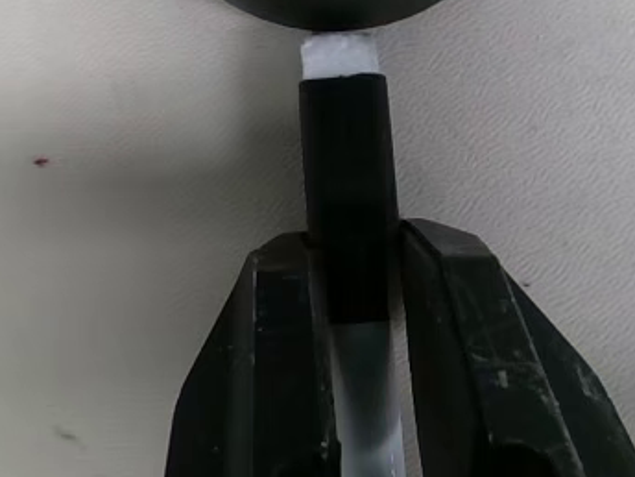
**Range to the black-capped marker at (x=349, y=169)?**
9.6 cm.

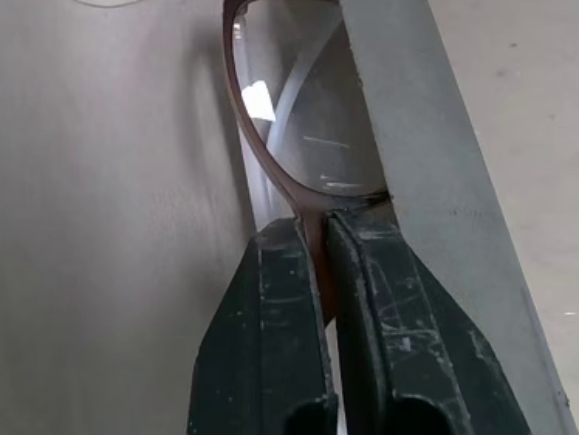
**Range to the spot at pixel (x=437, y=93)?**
11.7 cm.

